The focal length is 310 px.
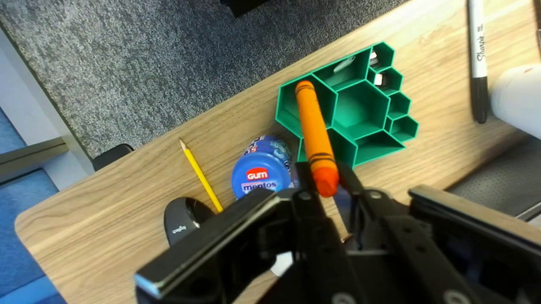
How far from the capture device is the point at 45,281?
1176 mm

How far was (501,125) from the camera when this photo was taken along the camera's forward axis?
0.352 m

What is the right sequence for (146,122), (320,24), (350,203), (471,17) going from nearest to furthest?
(350,203)
(471,17)
(320,24)
(146,122)

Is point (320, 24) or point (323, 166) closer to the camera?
point (323, 166)

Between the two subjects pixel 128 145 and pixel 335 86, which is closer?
pixel 335 86

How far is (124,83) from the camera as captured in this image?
1.176 meters

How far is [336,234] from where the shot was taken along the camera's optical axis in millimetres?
95

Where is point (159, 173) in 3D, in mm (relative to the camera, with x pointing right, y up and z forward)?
(-149, -28, 417)

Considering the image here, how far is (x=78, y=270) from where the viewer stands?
481 mm

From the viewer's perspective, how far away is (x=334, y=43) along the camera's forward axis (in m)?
0.346

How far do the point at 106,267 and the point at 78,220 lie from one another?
84 mm

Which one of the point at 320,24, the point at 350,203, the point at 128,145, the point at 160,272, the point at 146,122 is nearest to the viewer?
the point at 160,272

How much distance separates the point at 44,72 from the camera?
1196mm

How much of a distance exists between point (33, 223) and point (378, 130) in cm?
50.7

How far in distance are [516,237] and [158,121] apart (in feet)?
4.026

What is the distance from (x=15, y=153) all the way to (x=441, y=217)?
130.8 cm

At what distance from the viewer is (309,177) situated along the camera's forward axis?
0.147 meters

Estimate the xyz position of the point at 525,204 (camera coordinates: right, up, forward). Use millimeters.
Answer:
(275, -56, 334)

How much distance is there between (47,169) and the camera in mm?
1288

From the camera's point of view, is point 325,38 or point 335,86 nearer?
point 335,86

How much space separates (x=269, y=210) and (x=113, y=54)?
1247mm

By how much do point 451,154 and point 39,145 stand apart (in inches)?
51.76

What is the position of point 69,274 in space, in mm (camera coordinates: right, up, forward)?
(-313, -191, 485)
